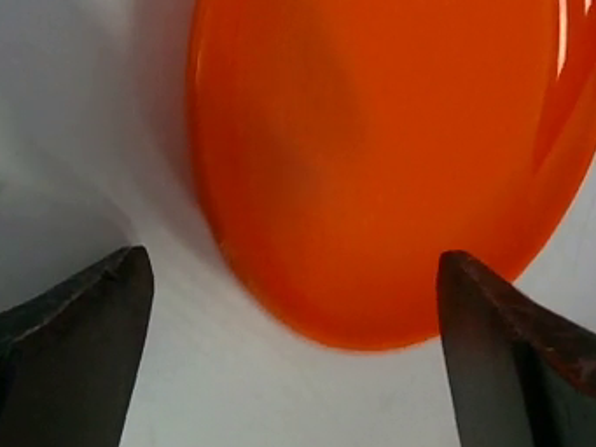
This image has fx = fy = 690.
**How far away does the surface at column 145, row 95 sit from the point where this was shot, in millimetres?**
140 mm

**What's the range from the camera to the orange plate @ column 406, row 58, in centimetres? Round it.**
17 cm

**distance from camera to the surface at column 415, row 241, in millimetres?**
196 mm

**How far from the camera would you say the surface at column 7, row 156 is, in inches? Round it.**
5 in

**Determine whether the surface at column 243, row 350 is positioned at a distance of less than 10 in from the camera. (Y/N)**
Y

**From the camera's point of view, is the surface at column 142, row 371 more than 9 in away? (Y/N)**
N

